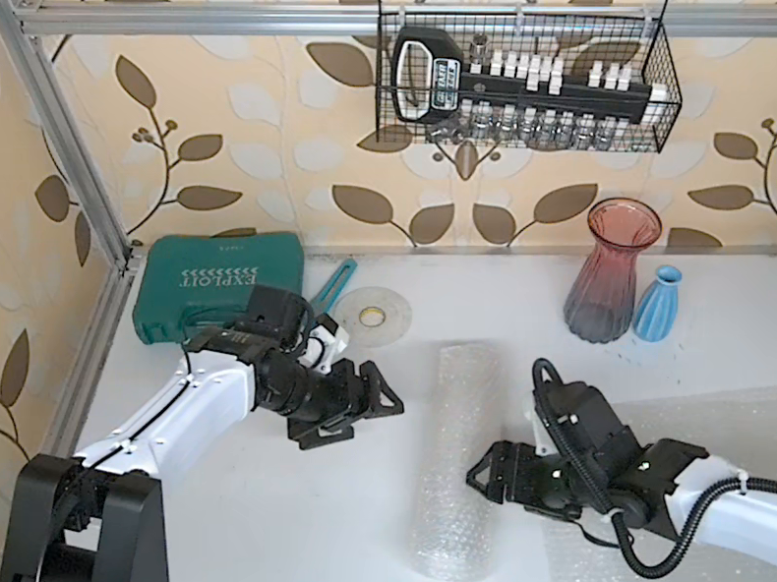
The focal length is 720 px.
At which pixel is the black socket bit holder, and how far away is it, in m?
(505, 94), 0.852 m
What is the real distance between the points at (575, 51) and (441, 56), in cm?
22.8
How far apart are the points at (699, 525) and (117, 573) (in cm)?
42.7
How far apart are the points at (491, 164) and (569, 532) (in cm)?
56.1
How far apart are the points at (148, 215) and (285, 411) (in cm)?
61.4
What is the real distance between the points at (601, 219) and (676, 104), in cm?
19.7
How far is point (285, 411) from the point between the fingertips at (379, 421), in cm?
14.7
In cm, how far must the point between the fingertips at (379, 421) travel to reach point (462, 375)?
14.8
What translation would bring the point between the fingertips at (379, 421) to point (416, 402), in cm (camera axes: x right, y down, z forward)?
4.5, -0.6, 15.2
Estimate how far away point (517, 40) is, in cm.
94.0
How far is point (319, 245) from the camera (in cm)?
126.5
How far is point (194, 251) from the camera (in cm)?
117.2
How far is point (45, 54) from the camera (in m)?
0.990
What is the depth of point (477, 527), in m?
0.847
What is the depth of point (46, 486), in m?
0.471
